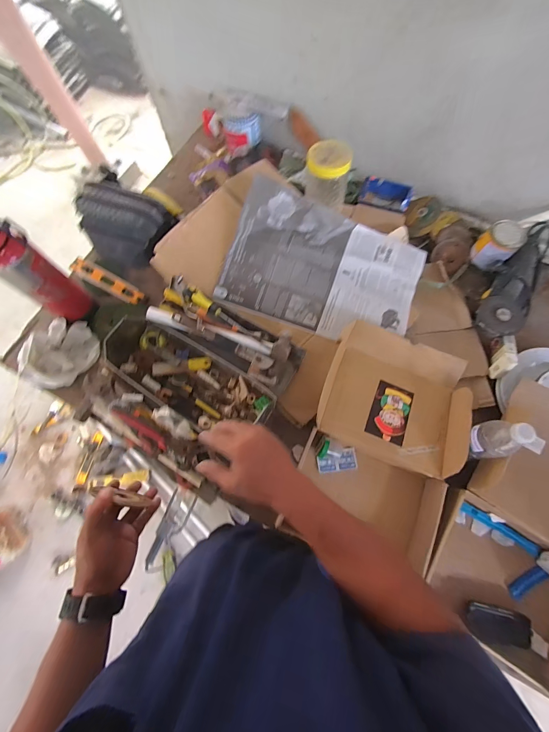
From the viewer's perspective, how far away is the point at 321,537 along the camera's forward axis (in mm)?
354

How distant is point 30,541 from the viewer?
149.7cm

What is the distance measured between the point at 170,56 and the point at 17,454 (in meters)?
1.917

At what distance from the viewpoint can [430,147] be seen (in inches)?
30.62

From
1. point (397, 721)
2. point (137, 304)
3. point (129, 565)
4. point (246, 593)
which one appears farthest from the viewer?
point (137, 304)

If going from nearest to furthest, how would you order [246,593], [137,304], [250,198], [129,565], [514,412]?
1. [246,593]
2. [129,565]
3. [514,412]
4. [250,198]
5. [137,304]

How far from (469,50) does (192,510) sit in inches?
68.71

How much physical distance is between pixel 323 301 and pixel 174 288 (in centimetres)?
35.3

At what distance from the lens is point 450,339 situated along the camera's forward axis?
706mm

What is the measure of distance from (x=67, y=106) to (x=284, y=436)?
7.043ft

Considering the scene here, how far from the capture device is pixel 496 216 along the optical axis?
80.9 cm

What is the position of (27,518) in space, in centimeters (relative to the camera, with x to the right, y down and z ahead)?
(-124.6, 76.8, 150.2)

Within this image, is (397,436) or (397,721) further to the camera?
(397,436)

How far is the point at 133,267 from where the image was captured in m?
0.812

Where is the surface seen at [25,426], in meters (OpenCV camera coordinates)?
(-1.365, 0.333, 1.637)

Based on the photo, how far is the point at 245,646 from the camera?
0.264 m

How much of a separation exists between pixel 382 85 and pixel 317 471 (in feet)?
2.998

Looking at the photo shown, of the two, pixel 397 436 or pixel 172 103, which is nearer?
pixel 397 436

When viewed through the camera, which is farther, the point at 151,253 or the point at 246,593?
the point at 151,253

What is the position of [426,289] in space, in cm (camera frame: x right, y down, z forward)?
(37.9, -19.1, 74.5)

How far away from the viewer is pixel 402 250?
29.29 inches

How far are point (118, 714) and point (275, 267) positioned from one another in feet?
2.350

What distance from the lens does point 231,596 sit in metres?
0.340
